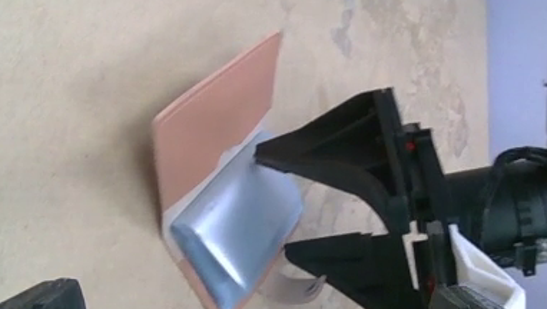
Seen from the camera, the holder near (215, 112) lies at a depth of 332 millimeters.
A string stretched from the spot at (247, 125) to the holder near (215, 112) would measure 42 millimeters.
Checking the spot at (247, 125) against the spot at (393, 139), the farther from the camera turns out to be the spot at (247, 125).
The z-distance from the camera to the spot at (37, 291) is 129 millimeters.
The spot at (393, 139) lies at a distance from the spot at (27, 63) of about 178 millimeters.
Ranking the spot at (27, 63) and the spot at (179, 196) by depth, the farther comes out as the spot at (179, 196).
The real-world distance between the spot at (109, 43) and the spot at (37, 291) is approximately 214 millimeters.
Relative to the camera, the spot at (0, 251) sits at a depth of 269 millimeters.
